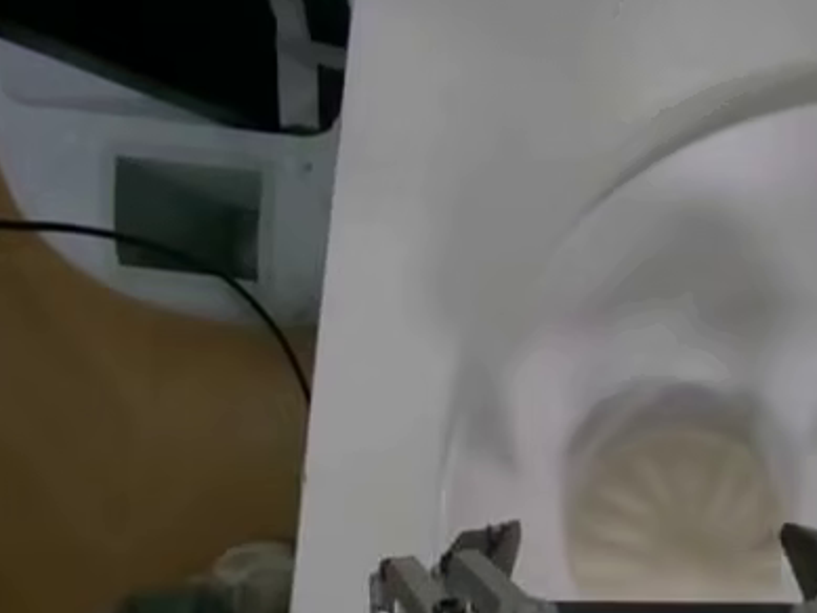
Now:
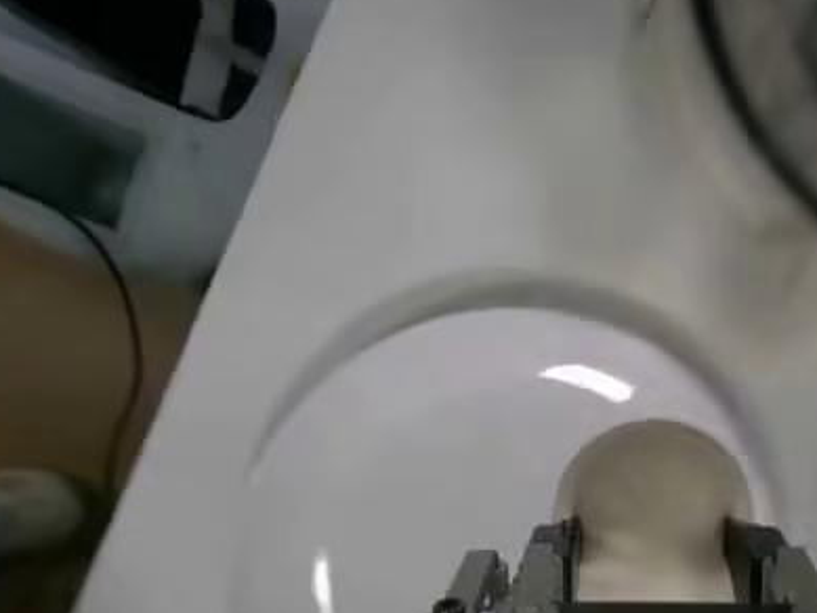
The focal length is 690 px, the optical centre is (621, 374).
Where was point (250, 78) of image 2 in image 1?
[338, 74]
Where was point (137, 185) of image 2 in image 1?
[266, 227]
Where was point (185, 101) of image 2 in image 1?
[285, 122]
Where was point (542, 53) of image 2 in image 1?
out of view
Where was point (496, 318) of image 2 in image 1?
[741, 142]
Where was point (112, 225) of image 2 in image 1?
[255, 274]
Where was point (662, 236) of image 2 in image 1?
out of view
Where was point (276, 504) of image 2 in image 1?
[493, 508]
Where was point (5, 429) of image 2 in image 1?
[224, 508]
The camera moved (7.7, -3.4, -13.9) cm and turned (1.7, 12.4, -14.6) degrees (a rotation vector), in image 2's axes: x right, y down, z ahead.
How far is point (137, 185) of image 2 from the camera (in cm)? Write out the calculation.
Same point in image 1: (266, 227)
Lens distortion: small
With the camera's turn undone = (266, 227) rotated by (-1.7, -12.4, 14.6) degrees = (112, 112)
Disparity in y = 112 - 185 = -73 px
Pixels from centre = 112 - 374 = -262 px
Depth = (focal length * move down - pixels from centre * move ahead) / disparity = (690 * (-3.4) - (-262) * (-13.9)) / (-73) = (-2346 - 3641.8) / (-73) = -5987.8 / (-73) = 82.0 cm
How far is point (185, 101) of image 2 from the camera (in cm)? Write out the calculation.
Same point in image 1: (285, 122)
Lens distortion: small
With the camera's turn undone = (285, 122) rotated by (-1.7, -12.4, 14.6) degrees = (169, 8)
Disparity in y = 8 - 101 = -93 px
Pixels from centre = 8 - 374 = -366 px
Depth = (focal length * move down - pixels from centre * move ahead) / disparity = (690 * (-3.4) - (-366) * (-13.9)) / (-93) = (-2346 - 5087.4) / (-93) = -7433.4 / (-93) = 79.9 cm
